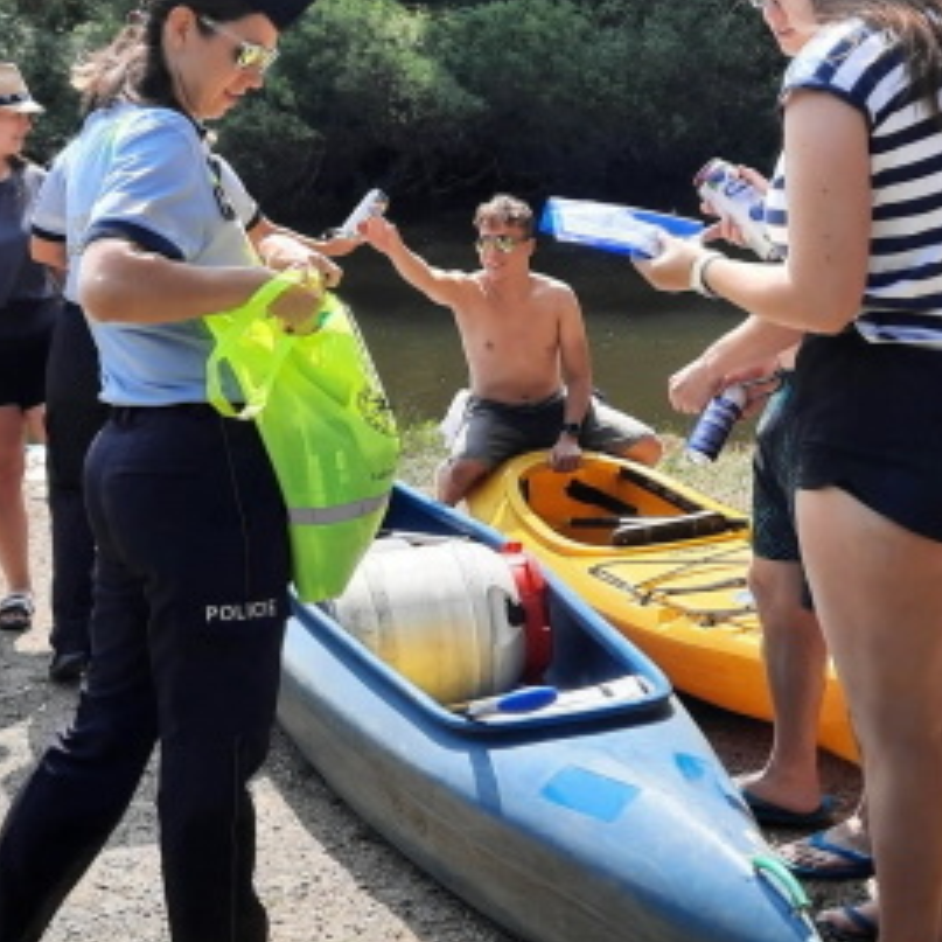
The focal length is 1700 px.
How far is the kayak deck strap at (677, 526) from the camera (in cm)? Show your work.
Edges: (611, 533), (745, 521)
Actual size ≈ 39.0 cm
Apparent size = √((745 − 611)² + (533 − 521)²) = 135 px
Depth = focal length × actual size ÷ apparent size = 1700 × 39.0 ÷ 135 = 491.1 cm
